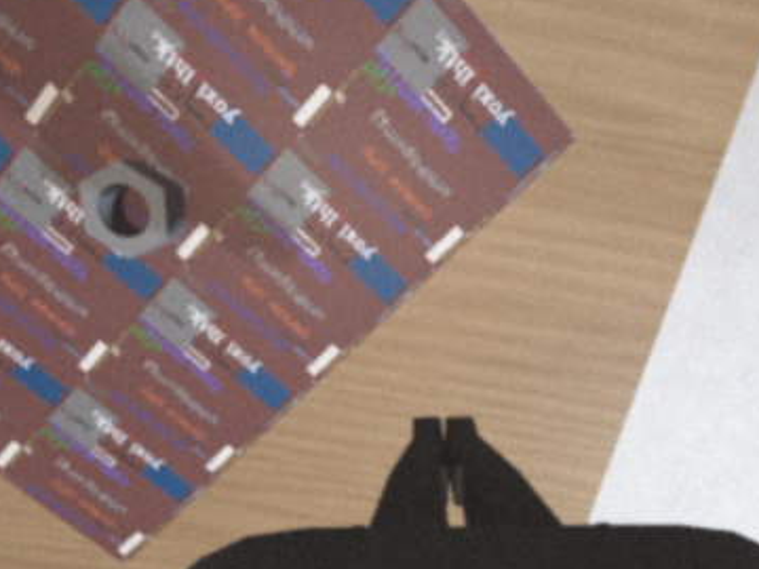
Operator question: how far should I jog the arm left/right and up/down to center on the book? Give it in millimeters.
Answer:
left by 54, then up by 81
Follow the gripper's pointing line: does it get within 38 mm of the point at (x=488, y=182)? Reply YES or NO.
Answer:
NO
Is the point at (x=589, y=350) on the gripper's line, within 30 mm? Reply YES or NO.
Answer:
NO
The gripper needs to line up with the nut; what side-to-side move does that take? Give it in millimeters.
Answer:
left by 104
